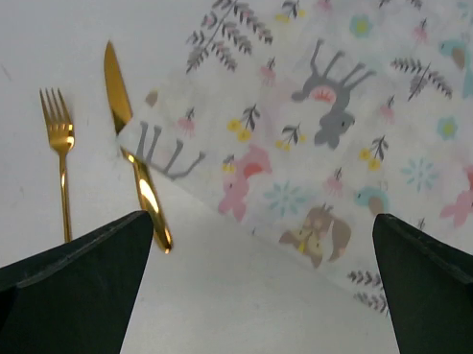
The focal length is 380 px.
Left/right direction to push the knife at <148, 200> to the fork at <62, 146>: left.
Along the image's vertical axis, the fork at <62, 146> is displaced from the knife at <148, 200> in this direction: up.
